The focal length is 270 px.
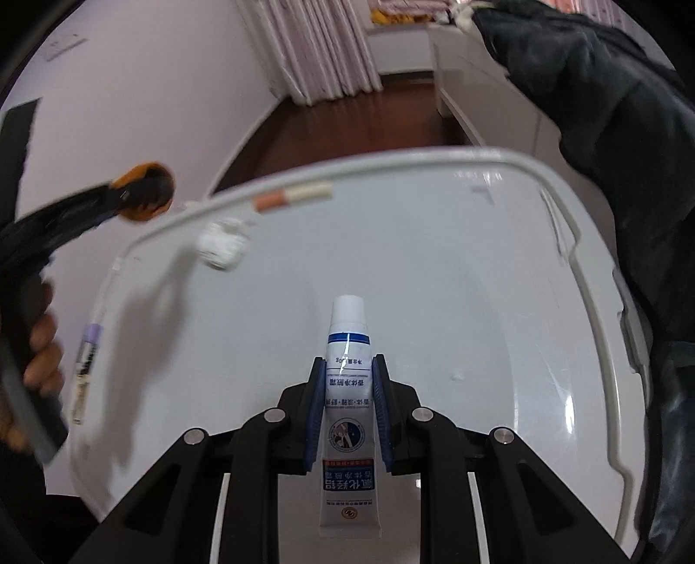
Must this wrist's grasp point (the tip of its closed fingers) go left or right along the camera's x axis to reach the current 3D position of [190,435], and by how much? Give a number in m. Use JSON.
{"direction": "left", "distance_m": 0.049}

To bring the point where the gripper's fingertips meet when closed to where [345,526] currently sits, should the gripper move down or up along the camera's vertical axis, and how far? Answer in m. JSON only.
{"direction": "down", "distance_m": 0.058}

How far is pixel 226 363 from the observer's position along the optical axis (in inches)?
7.33

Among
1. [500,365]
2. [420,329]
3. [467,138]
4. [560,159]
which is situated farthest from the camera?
[467,138]

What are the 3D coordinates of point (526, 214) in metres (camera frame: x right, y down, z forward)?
(0.151, -0.075, 0.184)

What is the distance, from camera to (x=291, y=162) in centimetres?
105.2

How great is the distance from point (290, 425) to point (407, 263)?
0.14 m

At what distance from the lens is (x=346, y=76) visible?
119.1 cm

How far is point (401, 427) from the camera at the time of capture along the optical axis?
0.242 ft

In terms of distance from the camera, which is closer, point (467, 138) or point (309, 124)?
point (467, 138)

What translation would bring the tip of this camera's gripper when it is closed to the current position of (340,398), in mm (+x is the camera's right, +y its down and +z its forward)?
(-5, 4, -23)

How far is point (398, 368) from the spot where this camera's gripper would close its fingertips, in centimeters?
3.9

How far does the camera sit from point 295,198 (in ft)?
0.80

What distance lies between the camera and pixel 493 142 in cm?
49.1

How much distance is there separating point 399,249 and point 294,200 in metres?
0.12

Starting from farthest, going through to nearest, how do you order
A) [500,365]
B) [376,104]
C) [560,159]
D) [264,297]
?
[376,104] > [560,159] > [264,297] > [500,365]

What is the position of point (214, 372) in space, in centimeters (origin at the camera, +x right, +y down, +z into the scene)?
(-10.6, 5.6, 18.5)

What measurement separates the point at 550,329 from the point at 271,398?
0.627 ft

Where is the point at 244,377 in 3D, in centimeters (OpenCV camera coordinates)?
(-7.6, 5.5, 17.7)

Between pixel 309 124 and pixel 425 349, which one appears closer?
pixel 425 349

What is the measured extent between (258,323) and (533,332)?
7.70 inches

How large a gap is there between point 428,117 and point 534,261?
1203 millimetres

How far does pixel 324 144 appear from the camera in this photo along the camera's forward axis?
1063 mm

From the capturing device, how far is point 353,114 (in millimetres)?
1177

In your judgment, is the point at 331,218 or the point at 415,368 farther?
the point at 331,218

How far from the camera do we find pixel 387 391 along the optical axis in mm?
89

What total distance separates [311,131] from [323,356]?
1.38 metres
